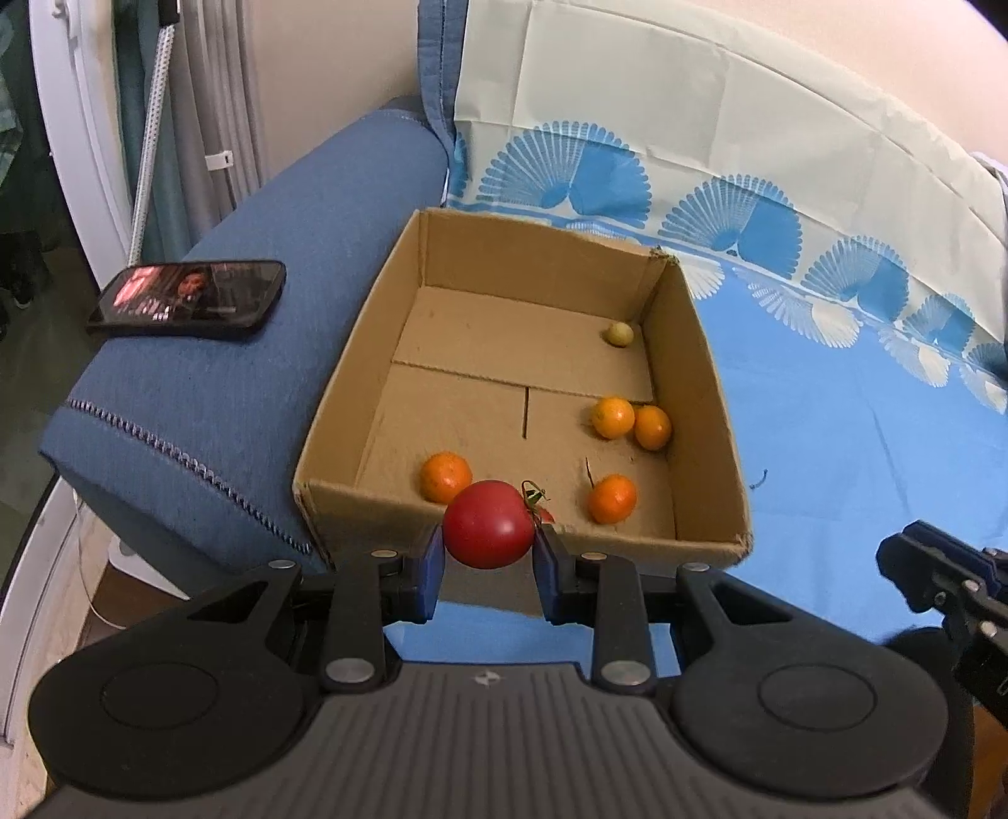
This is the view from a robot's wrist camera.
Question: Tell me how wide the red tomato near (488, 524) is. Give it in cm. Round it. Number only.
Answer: 3

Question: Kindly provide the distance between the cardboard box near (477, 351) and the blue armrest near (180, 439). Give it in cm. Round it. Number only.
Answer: 31

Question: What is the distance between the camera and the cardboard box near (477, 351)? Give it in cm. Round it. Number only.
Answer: 47

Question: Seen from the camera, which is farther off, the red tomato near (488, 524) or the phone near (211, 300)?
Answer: phone

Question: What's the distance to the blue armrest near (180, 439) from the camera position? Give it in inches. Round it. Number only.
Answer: 9

